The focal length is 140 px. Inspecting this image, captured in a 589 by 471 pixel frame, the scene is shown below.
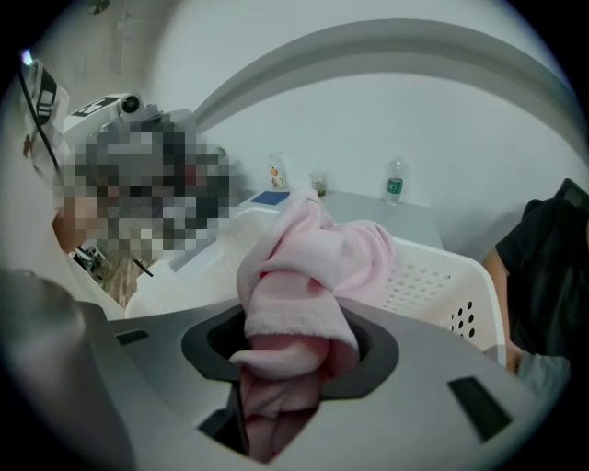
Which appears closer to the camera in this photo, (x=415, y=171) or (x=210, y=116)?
(x=415, y=171)

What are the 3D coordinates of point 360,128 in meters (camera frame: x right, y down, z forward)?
(0.294, -0.452, 0.486)

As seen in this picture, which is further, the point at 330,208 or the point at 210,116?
the point at 210,116

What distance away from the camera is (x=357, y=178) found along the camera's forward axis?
0.635 metres

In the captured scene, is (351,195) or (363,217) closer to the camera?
(363,217)

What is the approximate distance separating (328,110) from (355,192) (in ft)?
1.394

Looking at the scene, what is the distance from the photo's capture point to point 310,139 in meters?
0.643

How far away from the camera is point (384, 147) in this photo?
1.567 ft

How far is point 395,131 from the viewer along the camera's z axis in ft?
1.349

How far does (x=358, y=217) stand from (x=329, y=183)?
315 millimetres

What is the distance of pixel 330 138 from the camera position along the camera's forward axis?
23.08 inches

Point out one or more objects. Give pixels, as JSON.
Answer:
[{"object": "pink garment", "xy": [295, 303]}, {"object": "basket", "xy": [433, 275]}]

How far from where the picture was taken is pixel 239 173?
3.702 feet

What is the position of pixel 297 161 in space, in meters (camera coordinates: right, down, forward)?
(0.031, -0.419, 0.768)

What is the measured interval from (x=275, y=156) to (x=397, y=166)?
672 mm

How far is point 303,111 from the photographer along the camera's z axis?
22.25 inches

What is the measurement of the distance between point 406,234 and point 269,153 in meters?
0.876

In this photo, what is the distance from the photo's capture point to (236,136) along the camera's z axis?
89.7 centimetres
